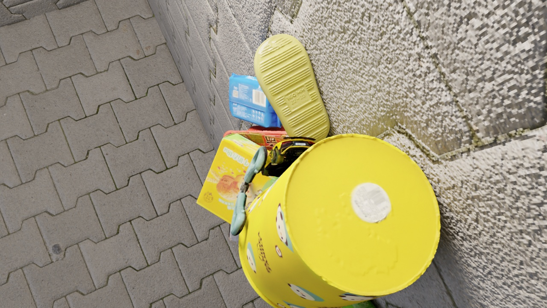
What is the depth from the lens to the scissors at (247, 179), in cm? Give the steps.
Edges: (262, 146), (232, 235)
Physical size parallel to the image plane ≈ 15.6 cm
Apparent size = √((262 - 232)² + (235 - 146)²) = 94 px
Focal length ≈ 390 px
Distance = focal length × physical size / apparent size = 390 × 15.6 / 94 = 64.7 cm
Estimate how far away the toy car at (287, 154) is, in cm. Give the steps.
Edges: (262, 174), (303, 137)
Physical size parallel to the image plane ≈ 9.1 cm
Apparent size = √((303 - 262)² + (174 - 137)²) = 55 px
Distance = focal length × physical size / apparent size = 390 × 9.1 / 55 = 64.5 cm
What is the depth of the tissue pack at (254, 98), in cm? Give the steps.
Edges: (233, 73), (263, 127)
Physical size parallel to the image plane ≈ 13.2 cm
Apparent size = √((263 - 233)² + (127 - 73)²) = 62 px
Distance = focal length × physical size / apparent size = 390 × 13.2 / 62 = 83.0 cm
